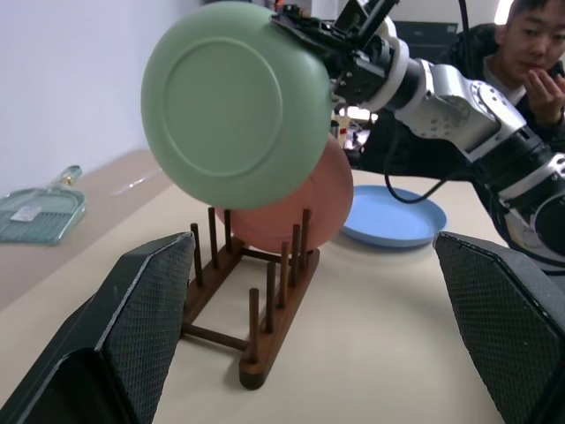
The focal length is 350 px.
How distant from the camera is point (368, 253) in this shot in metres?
0.480

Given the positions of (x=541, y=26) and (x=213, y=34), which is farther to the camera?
(x=541, y=26)

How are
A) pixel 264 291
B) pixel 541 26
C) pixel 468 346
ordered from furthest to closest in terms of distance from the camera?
pixel 541 26 > pixel 264 291 > pixel 468 346

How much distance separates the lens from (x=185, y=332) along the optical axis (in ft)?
1.081

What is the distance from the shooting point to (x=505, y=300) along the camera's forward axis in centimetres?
6.9

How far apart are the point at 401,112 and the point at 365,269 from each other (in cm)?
20.8

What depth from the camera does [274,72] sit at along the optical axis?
0.831ft

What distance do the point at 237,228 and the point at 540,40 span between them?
0.904 m

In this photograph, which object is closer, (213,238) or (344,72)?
(344,72)

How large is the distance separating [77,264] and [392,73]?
1.374 ft

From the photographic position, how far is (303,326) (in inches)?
13.92

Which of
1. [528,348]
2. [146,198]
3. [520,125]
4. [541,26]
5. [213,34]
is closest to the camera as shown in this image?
[528,348]

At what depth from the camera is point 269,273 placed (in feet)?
1.075

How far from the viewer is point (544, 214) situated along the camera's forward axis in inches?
12.02

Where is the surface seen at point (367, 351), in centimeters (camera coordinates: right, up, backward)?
(8.0, -12.9, -32.6)

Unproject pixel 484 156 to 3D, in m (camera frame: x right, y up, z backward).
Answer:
(0.193, 0.055, -0.330)

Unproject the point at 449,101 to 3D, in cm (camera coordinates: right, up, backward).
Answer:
(14.8, 10.0, -30.7)

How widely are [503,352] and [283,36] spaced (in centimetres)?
24.8

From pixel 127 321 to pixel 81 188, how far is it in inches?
26.79

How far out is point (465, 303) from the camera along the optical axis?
8.5cm

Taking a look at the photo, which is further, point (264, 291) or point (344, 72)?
point (264, 291)

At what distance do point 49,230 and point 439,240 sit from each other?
1.772 feet

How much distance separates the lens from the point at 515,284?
0.068 m
